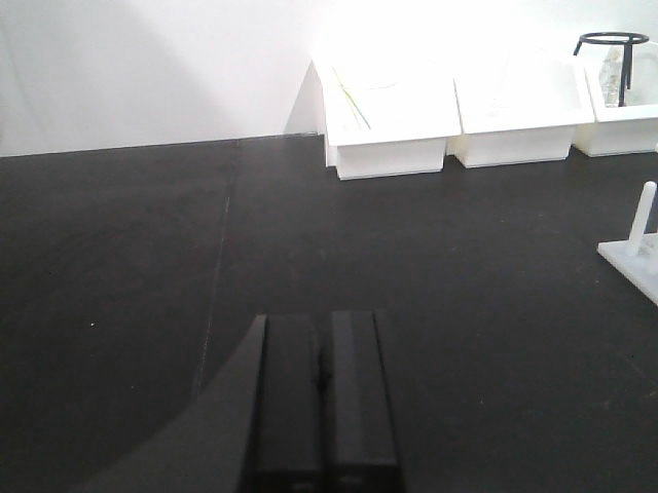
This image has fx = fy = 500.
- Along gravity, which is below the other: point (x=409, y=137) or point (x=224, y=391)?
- Point (x=409, y=137).
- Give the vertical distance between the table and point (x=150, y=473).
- 19.5 cm.
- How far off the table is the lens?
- 25.1 cm.
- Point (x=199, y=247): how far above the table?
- 0.0 cm.
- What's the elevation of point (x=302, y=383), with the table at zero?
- 18.3 cm.
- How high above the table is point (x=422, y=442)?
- 18.7 cm.
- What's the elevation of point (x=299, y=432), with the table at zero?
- 18.4 cm.
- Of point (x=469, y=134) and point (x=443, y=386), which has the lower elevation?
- Point (x=443, y=386).
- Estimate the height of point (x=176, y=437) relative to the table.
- 19.1 cm.
